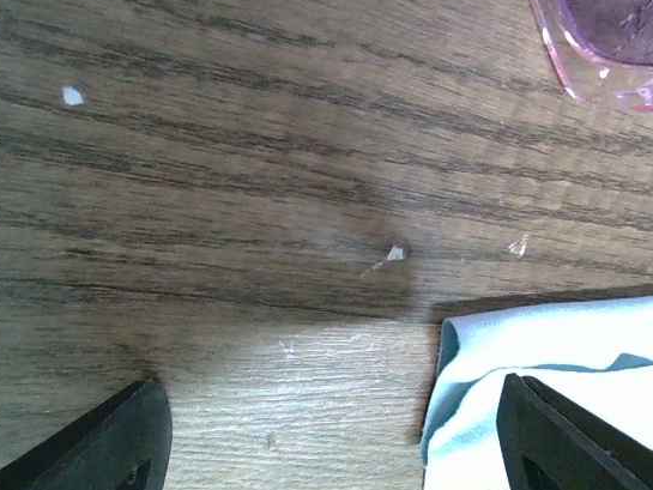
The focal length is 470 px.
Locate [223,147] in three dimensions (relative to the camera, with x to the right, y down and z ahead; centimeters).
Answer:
(-1.9, -1.8, 8.6)

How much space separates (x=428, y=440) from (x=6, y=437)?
9.5 cm

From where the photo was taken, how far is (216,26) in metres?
0.079

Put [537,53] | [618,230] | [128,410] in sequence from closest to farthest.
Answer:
[128,410]
[537,53]
[618,230]

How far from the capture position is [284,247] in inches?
3.78

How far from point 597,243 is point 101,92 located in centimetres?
12.1

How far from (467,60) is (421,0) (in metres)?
0.016

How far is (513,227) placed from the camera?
0.369ft

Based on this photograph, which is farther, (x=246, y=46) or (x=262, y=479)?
(x=262, y=479)

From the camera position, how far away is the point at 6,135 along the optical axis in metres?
0.075

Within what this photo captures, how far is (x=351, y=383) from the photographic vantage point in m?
0.112

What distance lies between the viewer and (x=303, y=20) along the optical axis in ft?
0.272

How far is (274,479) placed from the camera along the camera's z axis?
0.115 meters

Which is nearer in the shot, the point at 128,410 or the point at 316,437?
the point at 128,410

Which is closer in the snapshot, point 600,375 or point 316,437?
point 316,437

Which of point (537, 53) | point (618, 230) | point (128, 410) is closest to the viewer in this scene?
point (128, 410)

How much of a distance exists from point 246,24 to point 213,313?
5.5 centimetres

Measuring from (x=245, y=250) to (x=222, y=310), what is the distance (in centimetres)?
1.3

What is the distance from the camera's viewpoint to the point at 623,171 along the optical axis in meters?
0.118

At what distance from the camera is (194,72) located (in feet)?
0.263

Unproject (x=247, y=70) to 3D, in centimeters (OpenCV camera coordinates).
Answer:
(-1.4, -3.1, 8.3)

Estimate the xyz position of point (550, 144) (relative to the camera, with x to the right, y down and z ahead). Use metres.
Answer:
(0.052, -0.024, 0.108)

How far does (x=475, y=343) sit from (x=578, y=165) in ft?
0.164
